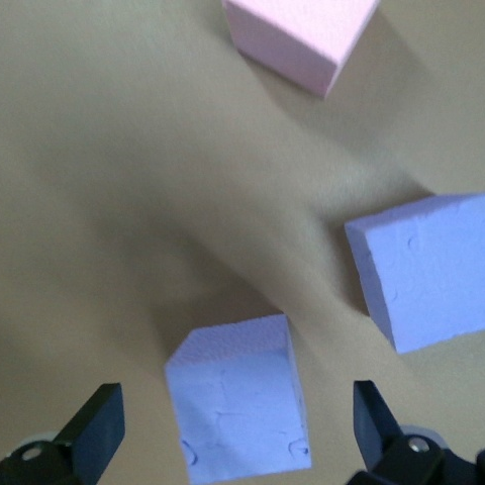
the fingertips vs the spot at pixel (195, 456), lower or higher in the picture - Higher
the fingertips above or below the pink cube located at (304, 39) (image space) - Below
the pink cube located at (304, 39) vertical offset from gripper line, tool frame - Up by 145 mm
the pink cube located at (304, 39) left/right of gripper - Right
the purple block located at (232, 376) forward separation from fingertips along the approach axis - 18 mm
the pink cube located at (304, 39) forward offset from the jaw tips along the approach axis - 16 mm
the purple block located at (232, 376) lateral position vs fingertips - Left by 4 mm
